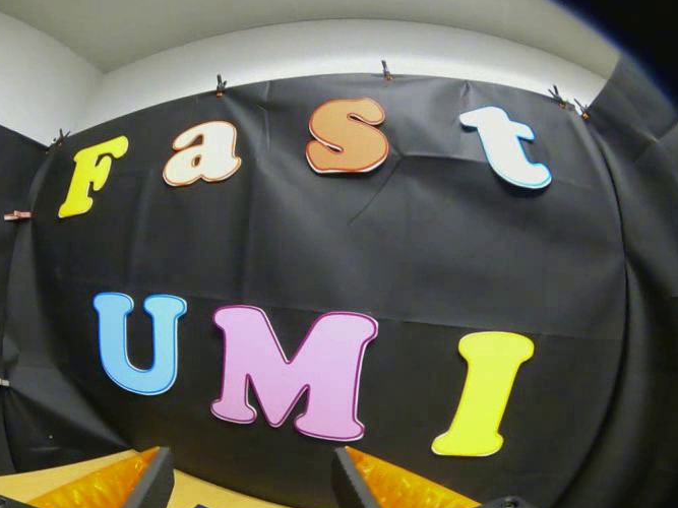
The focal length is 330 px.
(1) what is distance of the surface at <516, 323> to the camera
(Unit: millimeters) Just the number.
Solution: 493
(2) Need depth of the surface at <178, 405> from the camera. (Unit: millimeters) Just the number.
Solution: 587
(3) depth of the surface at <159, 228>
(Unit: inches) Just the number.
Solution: 26.2
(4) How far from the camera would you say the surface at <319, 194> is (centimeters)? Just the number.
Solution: 60.1
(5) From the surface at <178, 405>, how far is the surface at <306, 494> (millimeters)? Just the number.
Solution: 382
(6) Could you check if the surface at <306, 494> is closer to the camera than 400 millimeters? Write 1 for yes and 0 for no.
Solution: 0
